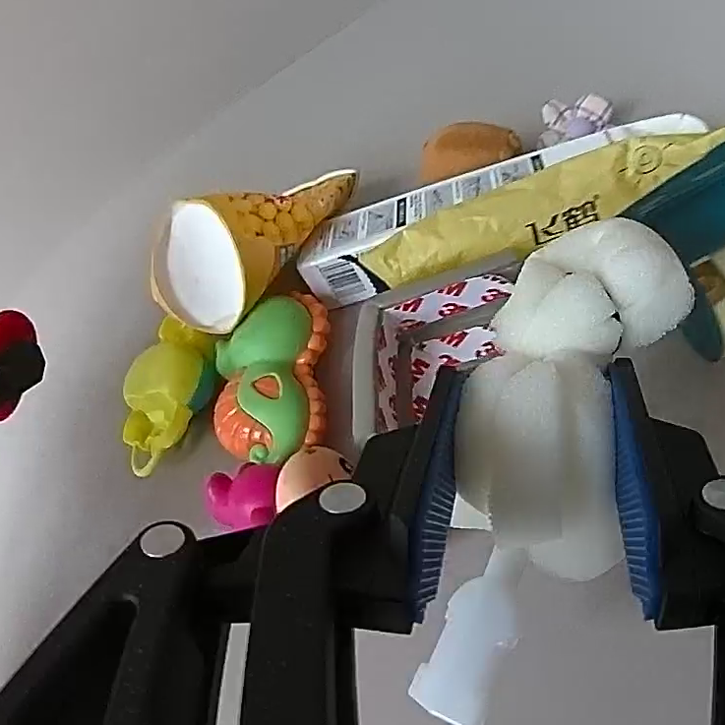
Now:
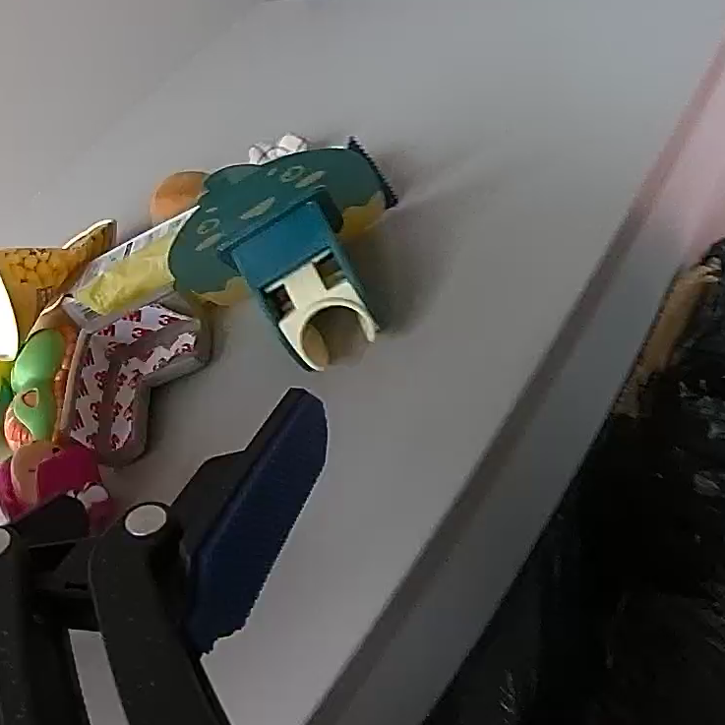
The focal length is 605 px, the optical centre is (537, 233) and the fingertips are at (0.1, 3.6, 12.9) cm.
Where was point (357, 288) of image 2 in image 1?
out of view
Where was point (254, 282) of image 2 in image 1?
[683, 255]
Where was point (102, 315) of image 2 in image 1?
[398, 285]
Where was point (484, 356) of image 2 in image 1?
out of view
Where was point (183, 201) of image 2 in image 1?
[478, 155]
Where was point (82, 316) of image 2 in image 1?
[343, 283]
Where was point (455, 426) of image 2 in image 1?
out of view
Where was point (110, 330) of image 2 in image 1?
[414, 304]
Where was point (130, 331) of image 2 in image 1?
[439, 306]
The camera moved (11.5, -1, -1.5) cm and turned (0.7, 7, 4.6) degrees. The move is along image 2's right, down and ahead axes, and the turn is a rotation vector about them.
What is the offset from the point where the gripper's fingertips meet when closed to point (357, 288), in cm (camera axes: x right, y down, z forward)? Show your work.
Same point in image 1: out of view, so can't triangulate
Depth ≈ 19.1 cm
Right of the camera ≈ -5.9 cm
Down from the camera ≈ 1.8 cm
Offset = (right, down, depth) - fingertips = (-5.9, 1.8, 19.1) - (0.1, 3.6, 12.9) = (-6.0, -1.8, 6.2) cm
Would the fingertips close on that exact spot? no
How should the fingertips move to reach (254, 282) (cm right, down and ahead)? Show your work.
Same point in image 1: (683, 255)
Lens distortion: too large to triangulate
Depth ≈ 18.5 cm
Right of the camera ≈ -9.4 cm
Down from the camera ≈ 1.6 cm
Offset = (right, down, depth) - fingertips = (-9.4, 1.6, 18.5) - (0.1, 3.6, 12.9) = (-9.5, -2.0, 5.6) cm
Would the fingertips close on that exact spot? no
